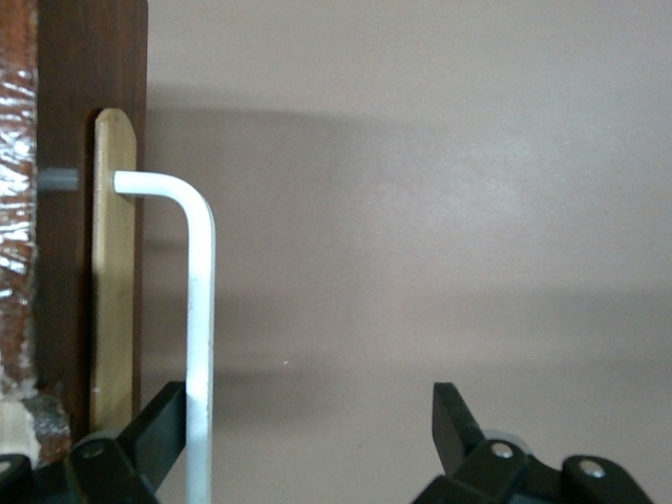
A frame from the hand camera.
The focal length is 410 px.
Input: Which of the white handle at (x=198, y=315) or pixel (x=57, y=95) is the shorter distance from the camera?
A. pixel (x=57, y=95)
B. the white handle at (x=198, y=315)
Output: A.
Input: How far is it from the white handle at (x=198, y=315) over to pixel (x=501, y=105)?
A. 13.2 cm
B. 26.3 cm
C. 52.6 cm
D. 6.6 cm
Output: B.
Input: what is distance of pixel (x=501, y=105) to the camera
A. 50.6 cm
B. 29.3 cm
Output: B.
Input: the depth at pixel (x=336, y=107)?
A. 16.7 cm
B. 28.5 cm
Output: B.
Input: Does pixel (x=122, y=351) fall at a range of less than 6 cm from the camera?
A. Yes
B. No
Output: B.
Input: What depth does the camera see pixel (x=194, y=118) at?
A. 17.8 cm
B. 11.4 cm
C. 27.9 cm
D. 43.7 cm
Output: C.
